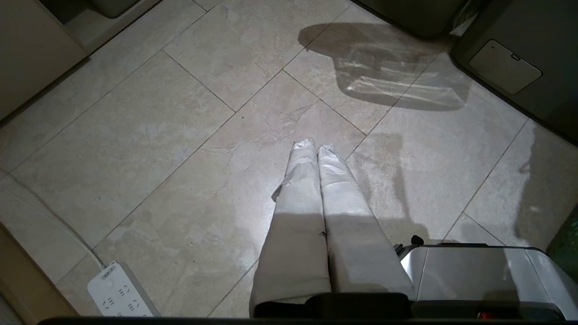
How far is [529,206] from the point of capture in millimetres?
809

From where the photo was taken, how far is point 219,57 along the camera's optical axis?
3.030 ft

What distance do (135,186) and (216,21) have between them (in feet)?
1.940

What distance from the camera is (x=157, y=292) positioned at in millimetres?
720

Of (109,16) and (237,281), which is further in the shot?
(109,16)

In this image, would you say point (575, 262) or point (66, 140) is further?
point (66, 140)

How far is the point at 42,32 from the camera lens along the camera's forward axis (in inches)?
28.98

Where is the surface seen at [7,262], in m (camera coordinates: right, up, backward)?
(-0.685, -0.235, -0.702)

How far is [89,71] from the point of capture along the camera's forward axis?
0.888 meters

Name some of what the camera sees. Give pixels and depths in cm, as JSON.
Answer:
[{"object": "white power strip", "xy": [120, 293], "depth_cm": 70.9}]

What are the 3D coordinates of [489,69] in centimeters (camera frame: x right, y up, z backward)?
(59.6, 28.9, -85.7)

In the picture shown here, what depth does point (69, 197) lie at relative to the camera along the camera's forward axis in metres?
0.781

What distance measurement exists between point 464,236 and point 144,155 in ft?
2.984

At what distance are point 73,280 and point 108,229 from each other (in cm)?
14.4

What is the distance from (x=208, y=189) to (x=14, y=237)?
528 millimetres

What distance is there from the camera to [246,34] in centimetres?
95.4

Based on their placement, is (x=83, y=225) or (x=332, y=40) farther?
(x=332, y=40)

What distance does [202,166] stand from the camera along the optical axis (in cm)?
81.6
